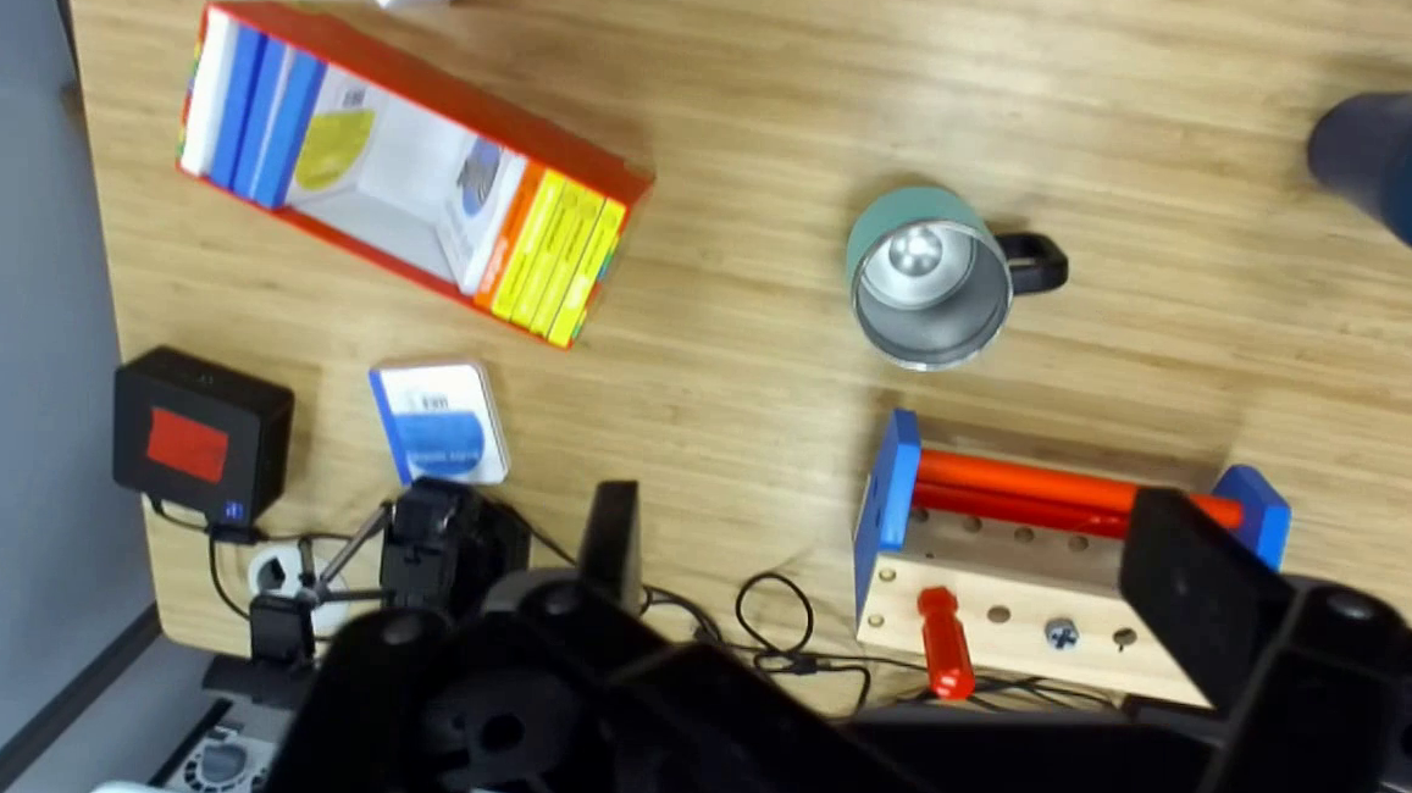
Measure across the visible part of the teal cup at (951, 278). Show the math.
Physical size ≈ 11.6 cm
Endpoints: (885, 194), (996, 334)
Size in the image = √((996 − 885)² + (334 − 194)²) = 179 px
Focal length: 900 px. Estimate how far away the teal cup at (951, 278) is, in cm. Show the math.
Depth = focal length × physical size / size in the image = 900 × 11.6 / 179 = 58.3 cm
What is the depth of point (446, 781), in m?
0.11
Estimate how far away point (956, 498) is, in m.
0.66
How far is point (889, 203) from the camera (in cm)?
57.2
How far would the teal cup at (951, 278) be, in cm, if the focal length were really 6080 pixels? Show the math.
Depth = focal length × physical size / size in the image = 6080 × 11.6 / 179 = 394.0 cm
